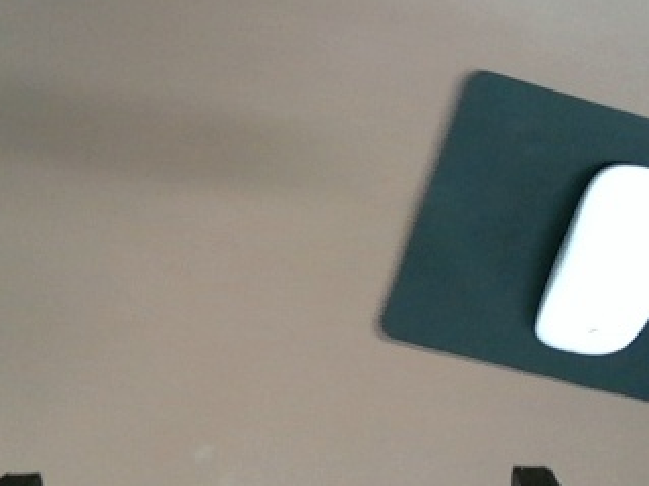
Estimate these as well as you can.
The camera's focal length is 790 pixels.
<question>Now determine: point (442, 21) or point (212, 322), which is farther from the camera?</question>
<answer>point (212, 322)</answer>
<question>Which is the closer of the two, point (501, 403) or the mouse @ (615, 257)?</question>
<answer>the mouse @ (615, 257)</answer>
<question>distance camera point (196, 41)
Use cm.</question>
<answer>around 38.5 cm</answer>
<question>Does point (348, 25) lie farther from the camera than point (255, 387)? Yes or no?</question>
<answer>no</answer>
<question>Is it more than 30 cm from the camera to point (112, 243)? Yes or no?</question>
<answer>yes</answer>
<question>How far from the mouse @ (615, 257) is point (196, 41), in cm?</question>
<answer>around 24.3 cm</answer>
